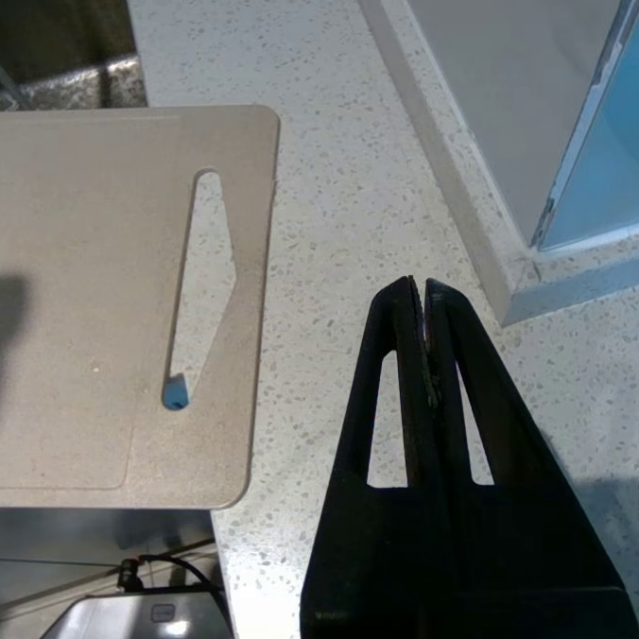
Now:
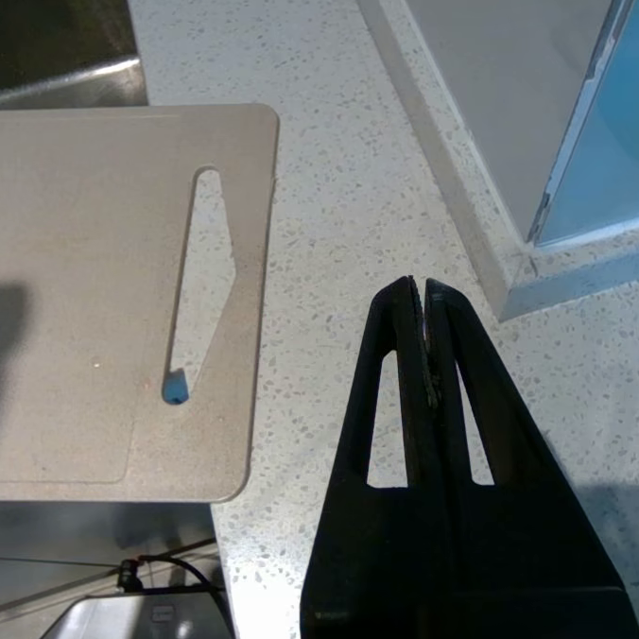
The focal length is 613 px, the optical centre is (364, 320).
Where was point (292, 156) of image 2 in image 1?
[293, 158]
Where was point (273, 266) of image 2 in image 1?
[274, 269]
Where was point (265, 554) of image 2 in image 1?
[265, 561]
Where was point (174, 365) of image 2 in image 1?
[174, 370]
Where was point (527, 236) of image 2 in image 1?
[531, 241]
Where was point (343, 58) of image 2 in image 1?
[345, 59]
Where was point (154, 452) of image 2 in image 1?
[153, 458]
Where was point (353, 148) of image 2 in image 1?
[354, 150]
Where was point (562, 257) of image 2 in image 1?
[566, 262]
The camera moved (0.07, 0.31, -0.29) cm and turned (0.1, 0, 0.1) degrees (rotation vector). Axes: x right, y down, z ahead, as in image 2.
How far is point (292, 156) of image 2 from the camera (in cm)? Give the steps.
Match in image 1: (293, 158)
Lens distortion: small
Corrected for the turn = (293, 158) rotated by (-0.1, 0, -0.1) degrees = (293, 159)
Disparity in y = 159 − 156 = 3 px, too small to triangulate
Depth ≈ 39.0 cm
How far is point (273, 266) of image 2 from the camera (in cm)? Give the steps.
Match in image 1: (274, 269)
Lens distortion: small
Corrected for the turn = (274, 269) rotated by (-0.1, 0, -0.1) degrees = (274, 270)
Disparity in y = 270 − 266 = 4 px, too small to triangulate
Depth ≈ 34.9 cm
